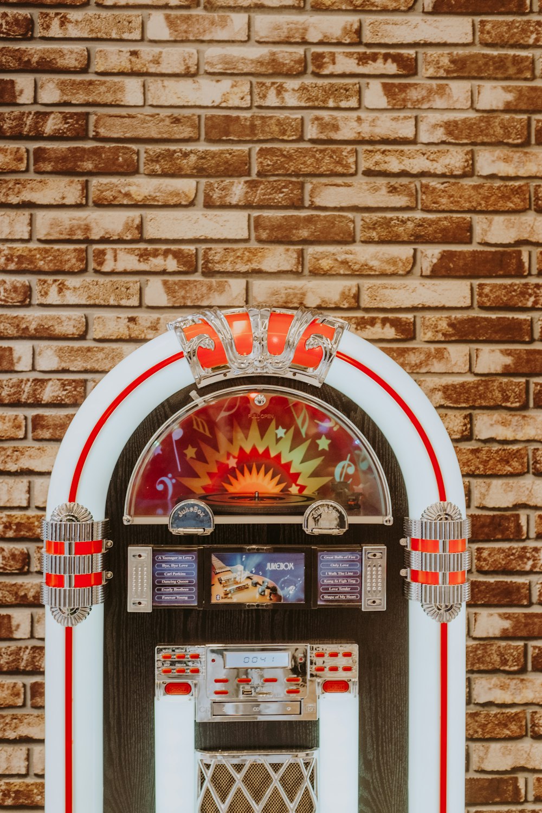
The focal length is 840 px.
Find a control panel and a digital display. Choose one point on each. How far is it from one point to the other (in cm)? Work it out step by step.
Control panel: at (255, 679), depth ~ 134.3 cm
Digital display: at (258, 578), depth ~ 135.3 cm
Gap in the image plane ~ 15.9 cm
Depth gap = 135.3 - 134.3 = 1.0 cm
Straight-line distance = sqrt(gap in the image plane**2 + depth gap**2) = sqrt(15.9**2 + 1.0**2) = 15.9 cm
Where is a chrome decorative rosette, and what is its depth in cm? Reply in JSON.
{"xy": [73, 562], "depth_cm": 129.7}
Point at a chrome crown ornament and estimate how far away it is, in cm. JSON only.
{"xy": [260, 343], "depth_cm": 131.8}
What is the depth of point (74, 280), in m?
1.757
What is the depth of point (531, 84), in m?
1.776
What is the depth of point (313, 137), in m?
1.754
